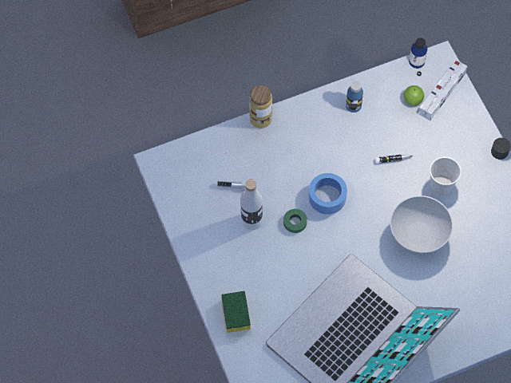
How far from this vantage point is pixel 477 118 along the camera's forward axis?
3844 millimetres

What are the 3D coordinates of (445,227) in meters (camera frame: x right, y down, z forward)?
(0.530, 0.099, 3.655)

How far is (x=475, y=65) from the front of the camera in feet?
16.246

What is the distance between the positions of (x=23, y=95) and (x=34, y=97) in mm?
44

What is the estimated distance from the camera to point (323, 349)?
3523 mm

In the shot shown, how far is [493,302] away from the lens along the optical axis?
141.34 inches

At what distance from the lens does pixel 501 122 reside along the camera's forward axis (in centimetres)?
484.2

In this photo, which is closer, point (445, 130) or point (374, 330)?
point (374, 330)

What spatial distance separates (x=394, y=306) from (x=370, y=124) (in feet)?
1.884

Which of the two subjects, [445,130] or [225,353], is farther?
[445,130]

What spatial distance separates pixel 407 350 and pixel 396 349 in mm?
62

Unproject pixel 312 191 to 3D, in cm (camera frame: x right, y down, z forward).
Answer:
(16.0, -0.1, 369.2)

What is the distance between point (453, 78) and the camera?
12.661 feet

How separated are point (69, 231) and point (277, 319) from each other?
132.1 cm

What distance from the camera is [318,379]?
3.486 meters

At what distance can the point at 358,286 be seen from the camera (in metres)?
3.603

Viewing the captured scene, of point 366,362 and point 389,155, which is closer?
point 366,362
